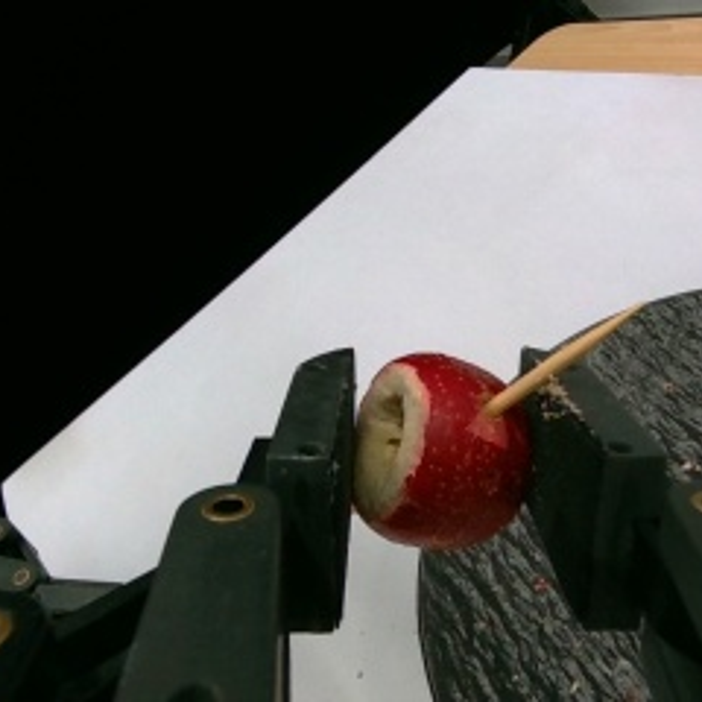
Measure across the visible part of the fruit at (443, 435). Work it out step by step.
Physical size ≈ 2.8 cm
Endpoints: (443, 355), (443, 548)
Apparent size = 548 - 355 = 193 px
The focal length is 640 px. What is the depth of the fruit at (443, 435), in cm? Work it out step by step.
Depth = focal length · physical size / apparent size = 640 · 2.8 / 193 = 9.3 cm
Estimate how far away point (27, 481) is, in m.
0.466
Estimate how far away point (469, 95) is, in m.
0.526
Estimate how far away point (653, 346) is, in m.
0.248
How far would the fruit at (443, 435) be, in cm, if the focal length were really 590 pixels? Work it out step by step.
Depth = focal length · physical size / apparent size = 590 · 2.8 / 193 = 8.6 cm
